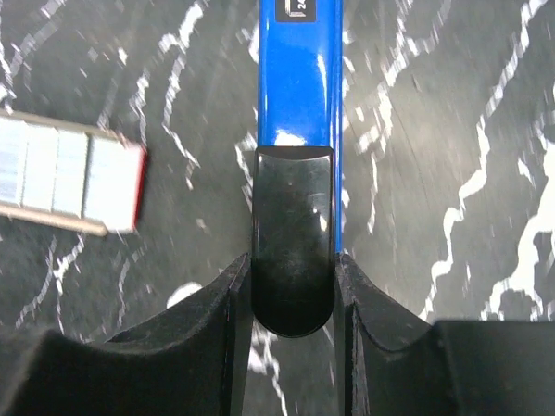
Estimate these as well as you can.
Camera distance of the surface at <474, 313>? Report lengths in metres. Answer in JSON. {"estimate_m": 0.173}
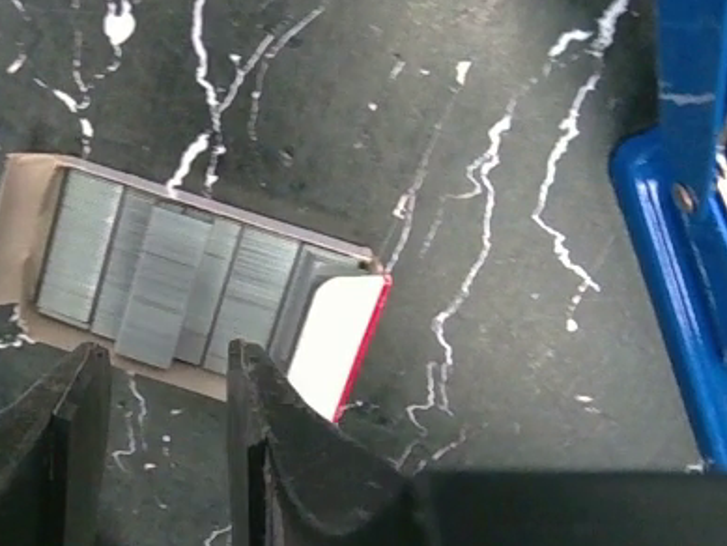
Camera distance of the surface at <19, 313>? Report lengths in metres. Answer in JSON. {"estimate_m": 0.172}
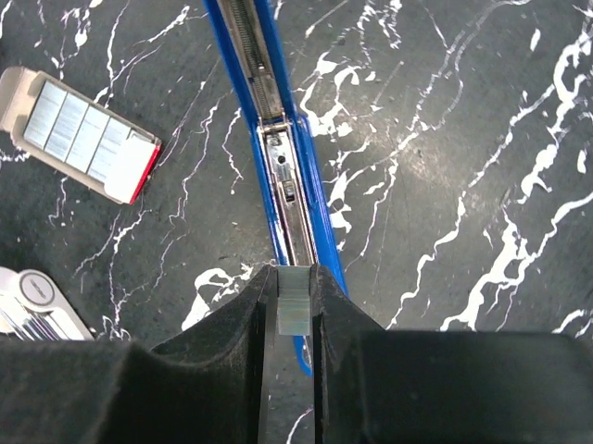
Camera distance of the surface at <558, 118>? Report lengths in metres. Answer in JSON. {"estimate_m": 0.206}
